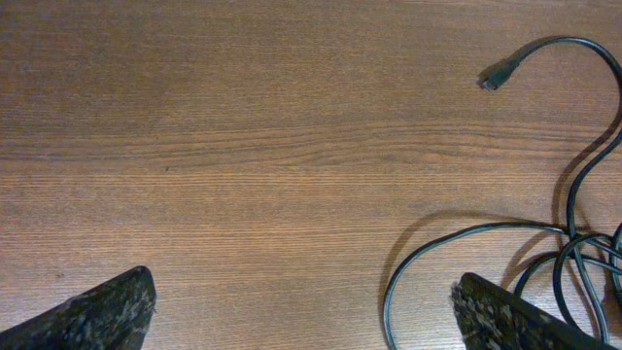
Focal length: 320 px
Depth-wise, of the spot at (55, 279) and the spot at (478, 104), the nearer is the spot at (55, 279).
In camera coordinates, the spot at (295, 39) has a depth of 12.3 in.
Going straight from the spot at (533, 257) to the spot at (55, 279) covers 16.8 in.
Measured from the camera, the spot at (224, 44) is 12.0 in away.
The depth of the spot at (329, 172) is 11.6 in.
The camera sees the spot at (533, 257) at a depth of 11.8 in.
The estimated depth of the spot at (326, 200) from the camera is 11.4 in.
